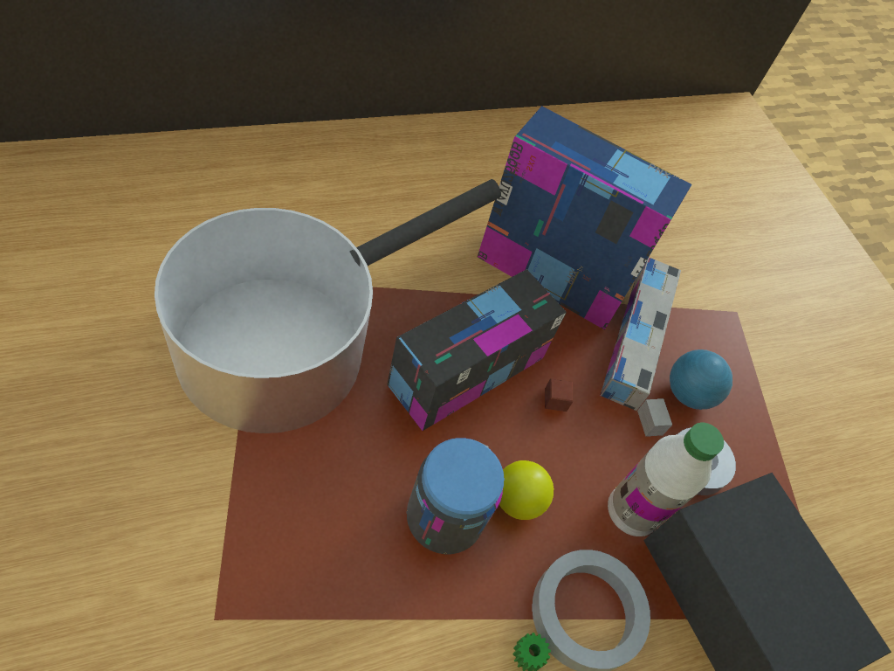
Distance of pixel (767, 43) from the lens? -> 113.5 cm.
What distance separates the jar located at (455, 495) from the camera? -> 63.4 cm.
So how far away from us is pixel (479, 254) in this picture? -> 91.8 cm.
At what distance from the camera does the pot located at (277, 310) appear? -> 82.8 cm.
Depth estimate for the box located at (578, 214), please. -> 79.2 cm.
